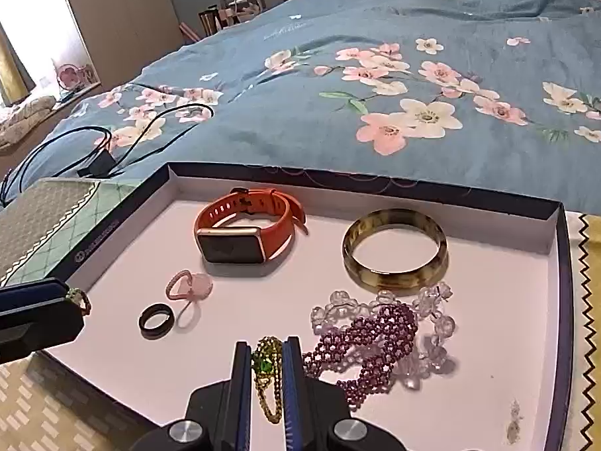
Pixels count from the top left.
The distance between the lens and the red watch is 24.9 cm.
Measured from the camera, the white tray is 16.7 cm away.
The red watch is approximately 6.8 cm in width.
